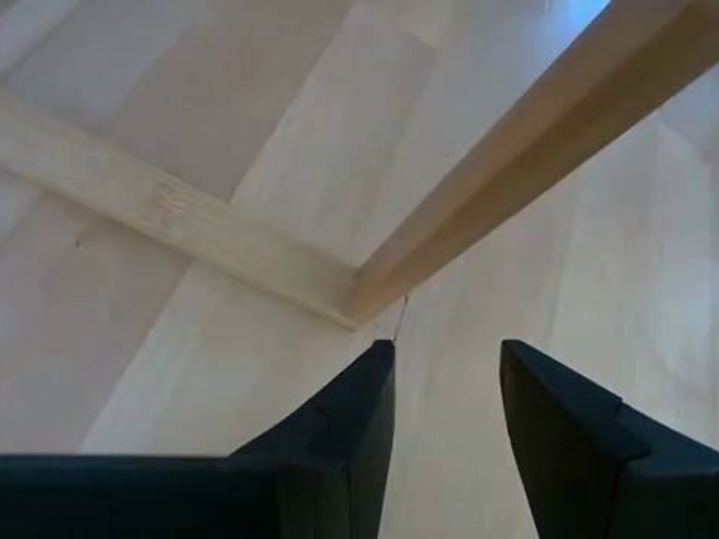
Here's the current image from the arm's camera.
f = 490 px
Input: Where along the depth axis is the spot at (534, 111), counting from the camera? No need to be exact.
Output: 76 mm.
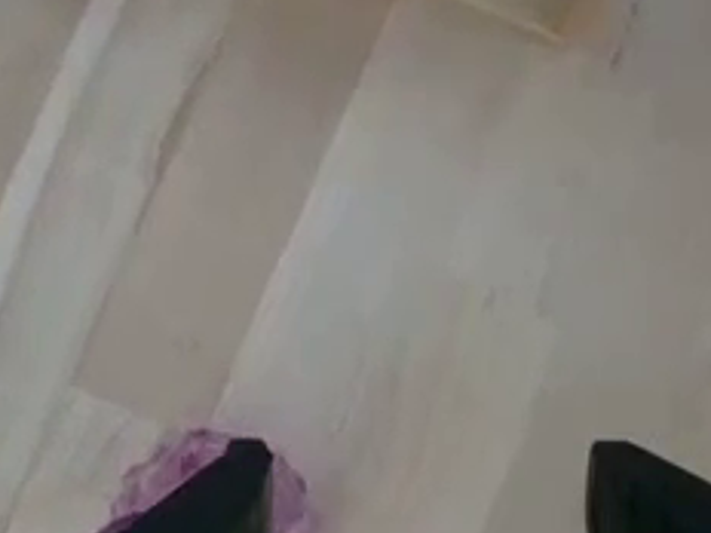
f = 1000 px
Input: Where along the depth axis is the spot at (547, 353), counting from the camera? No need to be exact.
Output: 321 mm.
